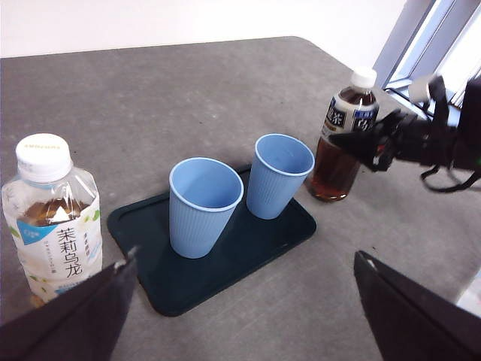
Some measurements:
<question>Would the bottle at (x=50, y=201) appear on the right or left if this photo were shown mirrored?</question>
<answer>right</answer>
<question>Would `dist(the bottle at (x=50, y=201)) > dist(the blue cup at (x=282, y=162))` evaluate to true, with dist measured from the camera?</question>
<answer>no</answer>
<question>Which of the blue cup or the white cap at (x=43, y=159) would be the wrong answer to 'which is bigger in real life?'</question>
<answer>the white cap</answer>
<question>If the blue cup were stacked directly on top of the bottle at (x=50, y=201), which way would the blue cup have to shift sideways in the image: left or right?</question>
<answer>left</answer>
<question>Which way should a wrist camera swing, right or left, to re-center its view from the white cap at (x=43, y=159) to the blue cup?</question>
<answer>right</answer>
